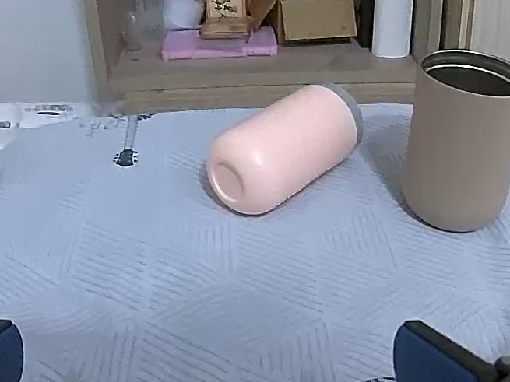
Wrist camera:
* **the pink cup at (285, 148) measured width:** 5.9 cm
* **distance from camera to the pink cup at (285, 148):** 37.4 cm
